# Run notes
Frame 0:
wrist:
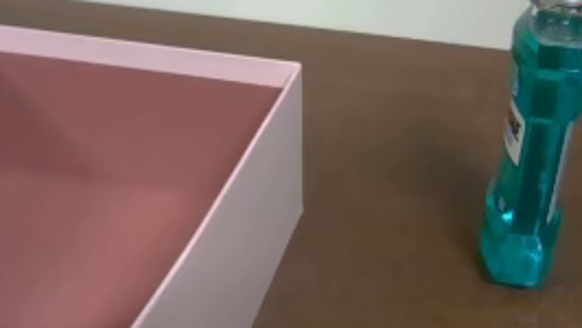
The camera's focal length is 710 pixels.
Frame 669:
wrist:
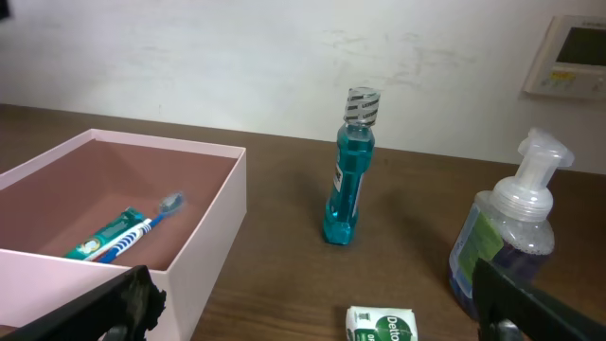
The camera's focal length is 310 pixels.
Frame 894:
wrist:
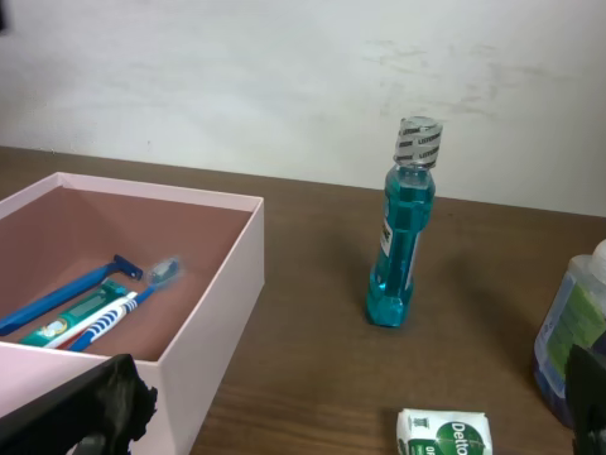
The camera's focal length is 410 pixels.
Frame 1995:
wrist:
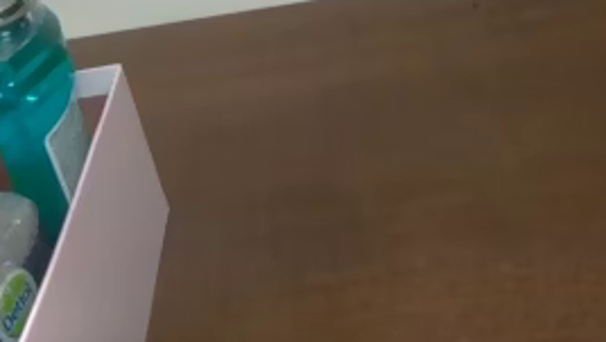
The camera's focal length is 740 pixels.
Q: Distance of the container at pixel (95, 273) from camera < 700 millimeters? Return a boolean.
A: True
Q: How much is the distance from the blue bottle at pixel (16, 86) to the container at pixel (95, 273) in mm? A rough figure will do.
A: 79
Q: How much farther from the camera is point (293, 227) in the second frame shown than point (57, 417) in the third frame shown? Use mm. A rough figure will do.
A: 313
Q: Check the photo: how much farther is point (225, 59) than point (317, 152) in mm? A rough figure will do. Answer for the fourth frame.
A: 118
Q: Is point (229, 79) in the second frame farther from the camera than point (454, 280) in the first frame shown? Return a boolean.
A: True
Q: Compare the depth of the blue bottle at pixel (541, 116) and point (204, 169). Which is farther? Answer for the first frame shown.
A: point (204, 169)
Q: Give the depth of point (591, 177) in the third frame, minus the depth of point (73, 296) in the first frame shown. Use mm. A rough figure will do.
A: 193
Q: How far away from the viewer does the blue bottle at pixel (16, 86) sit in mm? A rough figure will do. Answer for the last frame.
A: 285
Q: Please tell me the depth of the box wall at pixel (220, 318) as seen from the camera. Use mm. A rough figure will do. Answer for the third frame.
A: 279
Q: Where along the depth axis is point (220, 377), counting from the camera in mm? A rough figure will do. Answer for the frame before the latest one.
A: 298
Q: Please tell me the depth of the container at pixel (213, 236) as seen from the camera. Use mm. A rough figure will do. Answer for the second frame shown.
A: 273
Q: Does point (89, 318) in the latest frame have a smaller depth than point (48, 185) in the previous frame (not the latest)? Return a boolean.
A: True
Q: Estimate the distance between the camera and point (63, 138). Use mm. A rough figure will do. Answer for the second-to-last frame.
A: 677
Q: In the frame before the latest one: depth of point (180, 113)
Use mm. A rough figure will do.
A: 621
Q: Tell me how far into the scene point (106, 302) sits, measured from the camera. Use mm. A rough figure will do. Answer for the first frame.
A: 356
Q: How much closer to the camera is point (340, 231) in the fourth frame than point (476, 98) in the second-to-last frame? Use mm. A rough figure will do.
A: 160
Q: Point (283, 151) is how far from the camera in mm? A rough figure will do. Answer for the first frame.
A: 349
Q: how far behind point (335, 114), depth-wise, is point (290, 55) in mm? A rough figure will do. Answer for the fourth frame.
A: 73
